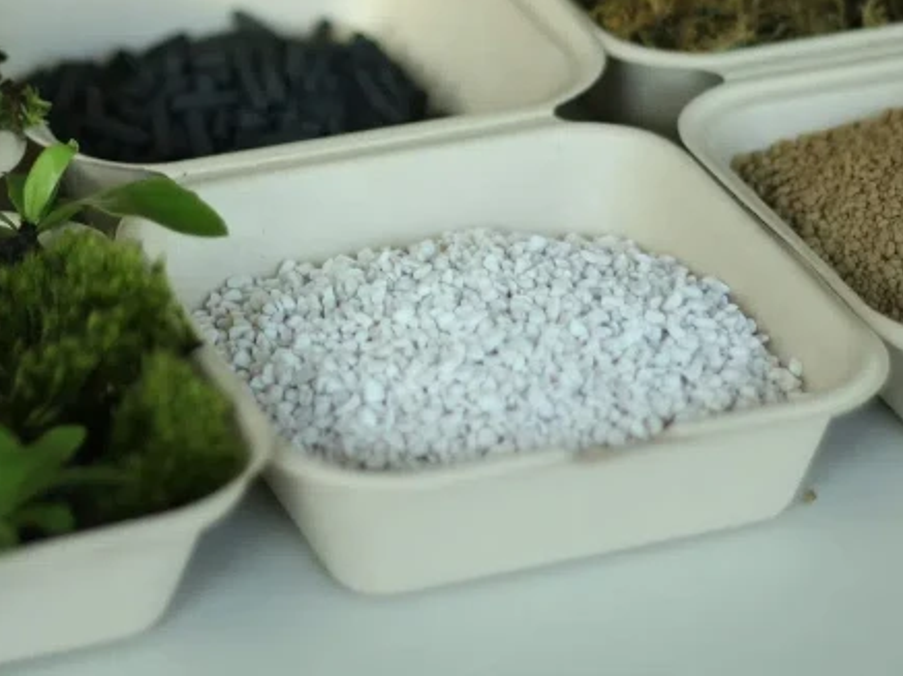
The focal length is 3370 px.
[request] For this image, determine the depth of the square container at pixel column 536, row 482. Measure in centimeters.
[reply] 62.1 cm
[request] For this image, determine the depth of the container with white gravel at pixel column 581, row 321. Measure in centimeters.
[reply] 67.9 cm
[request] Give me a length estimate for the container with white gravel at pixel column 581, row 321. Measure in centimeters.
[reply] 15.2 cm
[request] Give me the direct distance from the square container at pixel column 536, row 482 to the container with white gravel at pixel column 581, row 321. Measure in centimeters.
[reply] 6.5 cm
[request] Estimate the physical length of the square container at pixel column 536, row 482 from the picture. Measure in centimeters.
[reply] 14.8 cm
